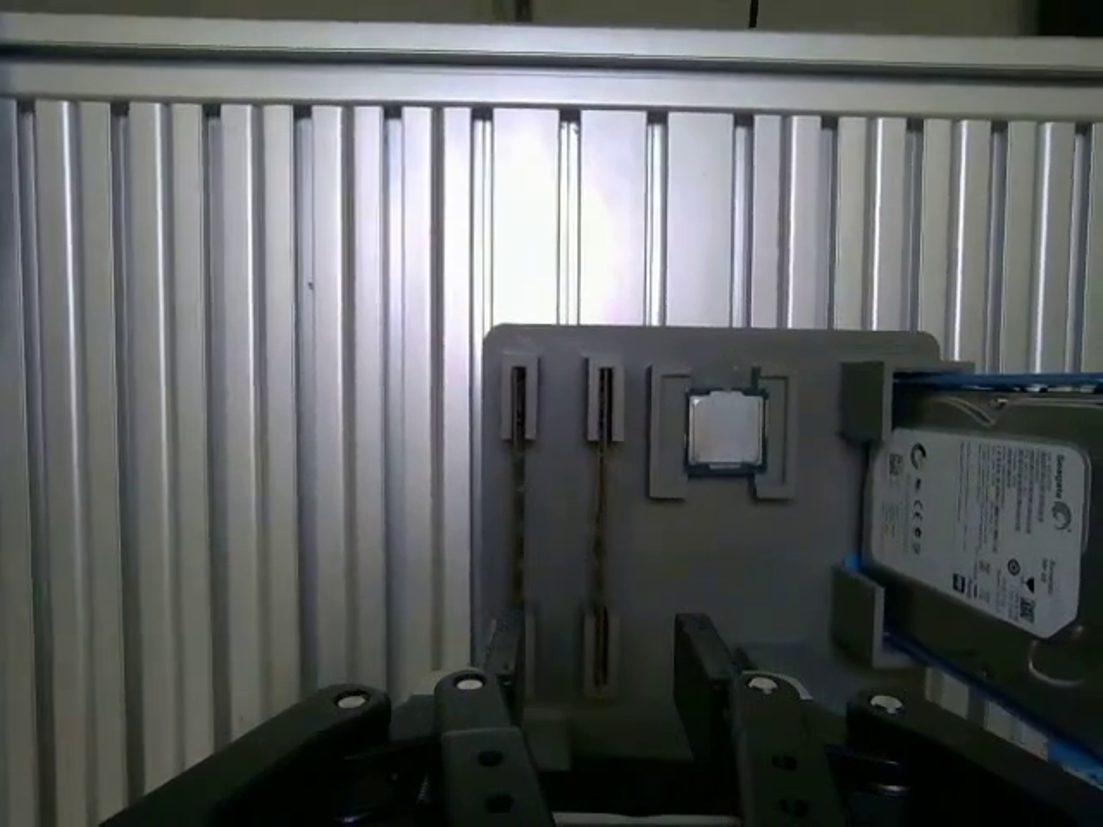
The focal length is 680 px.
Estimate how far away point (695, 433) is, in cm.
29.1
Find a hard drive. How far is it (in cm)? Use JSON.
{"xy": [983, 486], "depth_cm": 22.6}
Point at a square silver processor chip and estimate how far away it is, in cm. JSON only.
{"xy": [726, 440], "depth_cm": 29.2}
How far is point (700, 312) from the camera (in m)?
0.307
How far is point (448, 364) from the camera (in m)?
0.306
